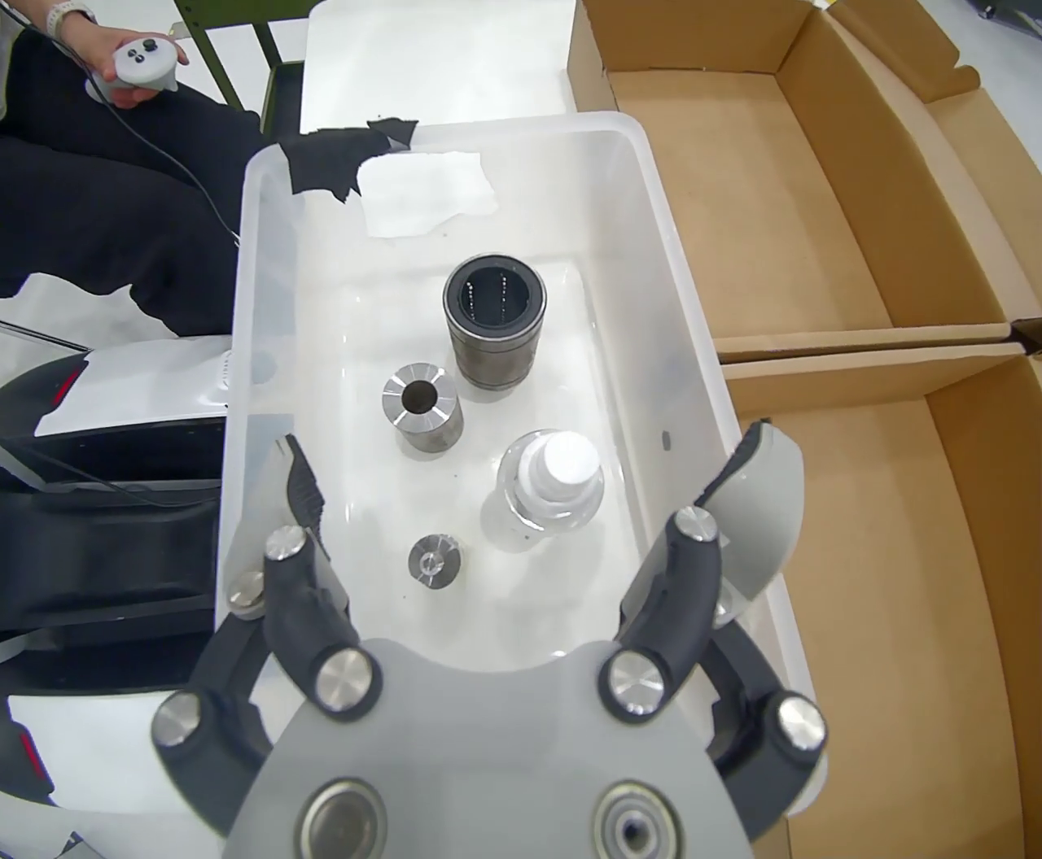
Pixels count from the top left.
The steel bushing seen at column 422, row 407 to the small steel stub seen at column 435, row 559, how far?
A: 48 millimeters B: 78 millimeters
B
Does a 10 millimeters opening suffice to grasp the small steel stub seen at column 435, row 559 across its width?
A: Yes B: No
B
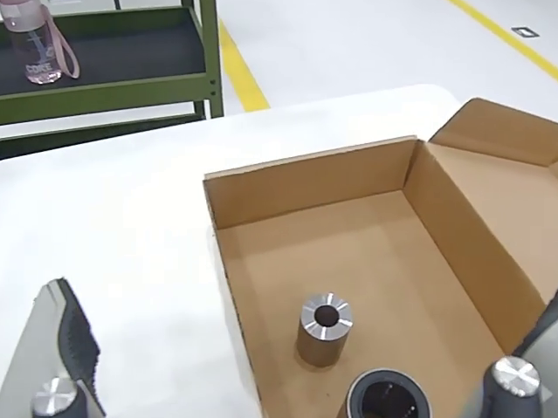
The metal sleeve seen at column 327, row 330 to the cardboard box seen at column 319, row 183, how far?
A: 165 millimeters B: 332 millimeters
A
Does a 60 millimeters opening suffice to grasp the metal sleeve seen at column 327, row 330 across its width?
A: Yes B: No
A
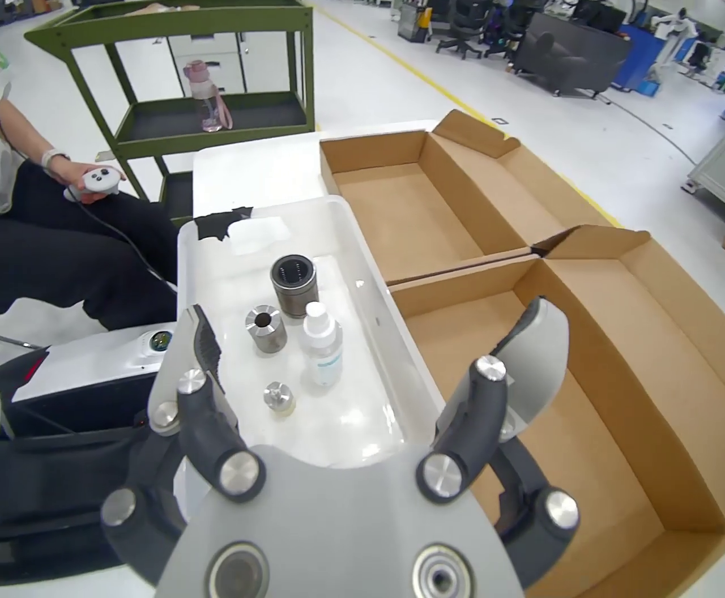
The small white bottle seen at column 322, row 349 to the black cylindrical bearing seen at column 292, row 285, how far?
A: 201 millimeters B: 290 millimeters C: 96 millimeters D: 139 millimeters
C
Does a 17 millimeters opening suffice to grasp the slotted metal sleeve seen at column 264, row 328 across its width?
A: Yes B: No
B
